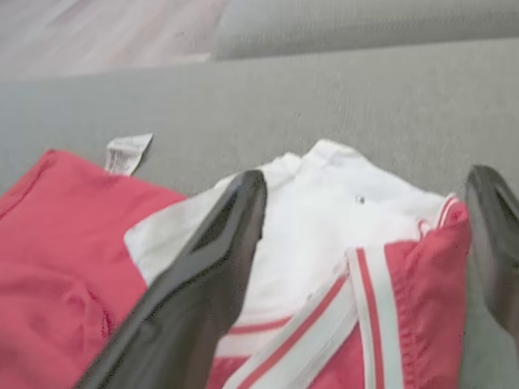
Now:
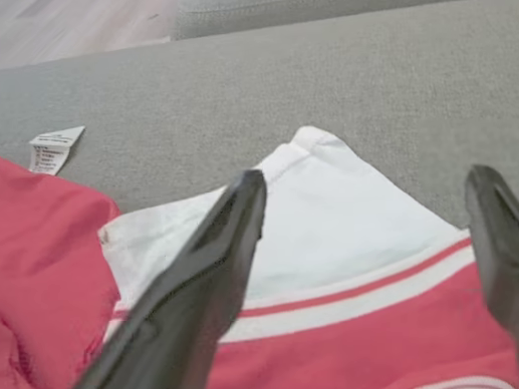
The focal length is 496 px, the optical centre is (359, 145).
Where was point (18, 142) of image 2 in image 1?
[89, 145]
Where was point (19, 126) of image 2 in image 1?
[87, 131]
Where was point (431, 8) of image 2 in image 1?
[465, 46]
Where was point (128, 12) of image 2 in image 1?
[156, 27]
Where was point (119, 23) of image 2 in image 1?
[147, 37]
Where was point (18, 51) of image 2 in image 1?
[47, 58]
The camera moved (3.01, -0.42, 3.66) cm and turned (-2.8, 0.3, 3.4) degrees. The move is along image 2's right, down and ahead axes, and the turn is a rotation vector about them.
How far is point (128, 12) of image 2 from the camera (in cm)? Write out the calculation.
Same point in image 1: (156, 27)
Lens distortion: small
Without the rotation = (156, 27) rotated by (2.8, -0.3, -3.4) degrees = (143, 13)
Parallax in x = 143 − 128 = 15 px
Pixels from centre = 143 − 359 = -216 px
Depth = (focal length × move right − pixels from centre × move ahead) ÷ parallax = (496 × 3.01 − (-216) × 3.66) ÷ 15 = (1492.96 − (-790.56)) ÷ 15 = 2283.52 ÷ 15 = 152.2 cm
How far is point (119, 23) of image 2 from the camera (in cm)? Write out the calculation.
Same point in image 1: (147, 37)
Lens distortion: small
Without the rotation = (147, 37) rotated by (2.8, -0.3, -3.4) degrees = (135, 24)
Parallax in x = 135 − 119 = 16 px
Pixels from centre = 135 − 359 = -224 px
Depth = (focal length × move right − pixels from centre × move ahead) ÷ parallax = (496 × 3.01 − (-224) × 3.66) ÷ 16 = (1492.96 − (-819.84)) ÷ 16 = 2312.8 ÷ 16 = 144.6 cm
